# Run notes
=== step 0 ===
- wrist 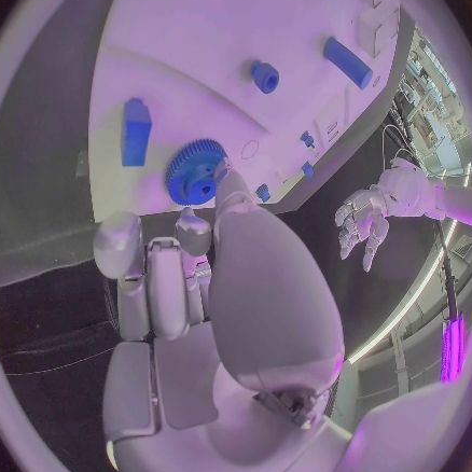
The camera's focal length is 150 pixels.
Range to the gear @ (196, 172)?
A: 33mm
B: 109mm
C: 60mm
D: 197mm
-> B: 109mm
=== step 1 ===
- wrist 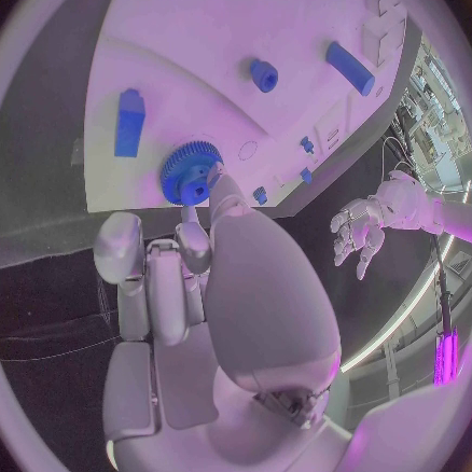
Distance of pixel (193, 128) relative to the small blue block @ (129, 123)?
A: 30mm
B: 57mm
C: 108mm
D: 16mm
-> B: 57mm
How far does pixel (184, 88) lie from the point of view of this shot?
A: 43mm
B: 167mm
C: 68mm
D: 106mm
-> C: 68mm
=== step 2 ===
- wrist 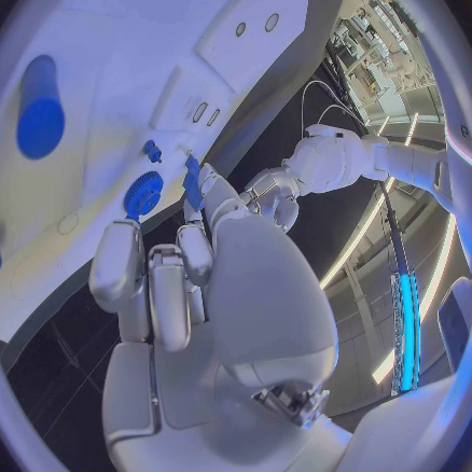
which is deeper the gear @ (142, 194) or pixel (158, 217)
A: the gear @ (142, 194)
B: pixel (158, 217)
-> B: pixel (158, 217)
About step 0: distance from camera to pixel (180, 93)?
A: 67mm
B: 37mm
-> A: 67mm
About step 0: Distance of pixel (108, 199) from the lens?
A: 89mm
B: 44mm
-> A: 89mm
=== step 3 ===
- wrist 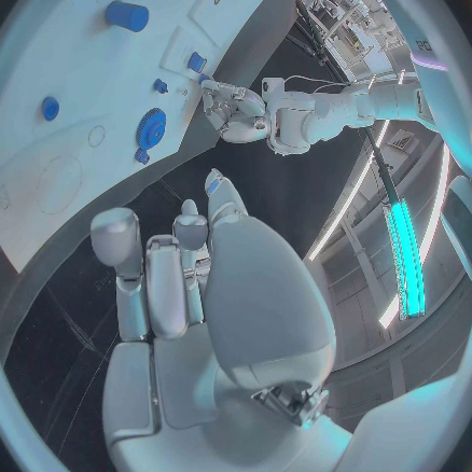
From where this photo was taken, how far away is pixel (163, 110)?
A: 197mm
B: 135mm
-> A: 197mm
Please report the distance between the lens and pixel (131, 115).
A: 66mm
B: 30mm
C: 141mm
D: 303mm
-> C: 141mm
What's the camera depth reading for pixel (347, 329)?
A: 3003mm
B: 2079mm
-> B: 2079mm
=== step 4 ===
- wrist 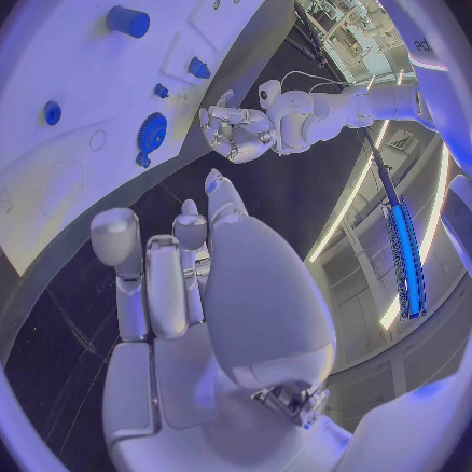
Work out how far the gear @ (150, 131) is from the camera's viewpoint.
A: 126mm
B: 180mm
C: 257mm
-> B: 180mm
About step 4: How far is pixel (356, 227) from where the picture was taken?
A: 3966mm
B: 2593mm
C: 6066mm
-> B: 2593mm
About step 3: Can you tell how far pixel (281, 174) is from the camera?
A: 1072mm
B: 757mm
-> A: 1072mm
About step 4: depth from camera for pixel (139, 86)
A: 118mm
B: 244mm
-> A: 118mm
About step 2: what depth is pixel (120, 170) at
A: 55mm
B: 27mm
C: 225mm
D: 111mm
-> D: 111mm
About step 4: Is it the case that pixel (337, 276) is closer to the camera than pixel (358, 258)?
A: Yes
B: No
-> B: No
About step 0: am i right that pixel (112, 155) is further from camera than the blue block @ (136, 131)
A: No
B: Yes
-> B: Yes
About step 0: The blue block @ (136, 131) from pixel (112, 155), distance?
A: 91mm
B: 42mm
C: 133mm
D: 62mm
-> B: 42mm
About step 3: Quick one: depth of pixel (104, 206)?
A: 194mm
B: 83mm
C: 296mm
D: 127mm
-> A: 194mm
